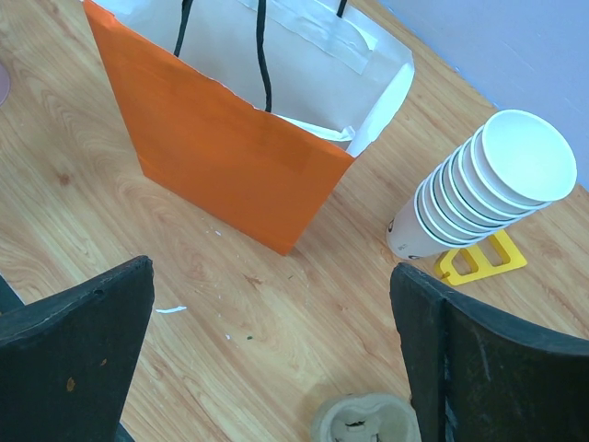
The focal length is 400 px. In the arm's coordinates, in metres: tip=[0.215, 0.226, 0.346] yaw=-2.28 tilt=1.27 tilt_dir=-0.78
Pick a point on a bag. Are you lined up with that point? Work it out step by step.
Bag: pixel (306, 63)
Where the gripper would land, going straight down: (225, 342)
Offset right in the image ≈ 0.050 m
Offset up in the image ≈ 0.231 m
Image right, in the arm's axes = (cos(yaw), sin(yaw)) = (cos(-2.28), sin(-2.28)) = (-0.651, -0.759)
Image up, in the arm's axes = (-sin(yaw), cos(yaw)) = (0.759, -0.651)
Move = offset right × image right + offset up × image up = 0.050 × (-0.651, -0.759) + 0.231 × (0.759, -0.651) = (0.143, -0.188) m
New position = tip + move = (0.215, 0.226) + (0.143, -0.188) = (0.358, 0.038) m
Length of the move = √(0.143² + (-0.188)²) = 0.236 m
Lined up (within 0.02 m)? 0.236 ≥ 0.02, so no
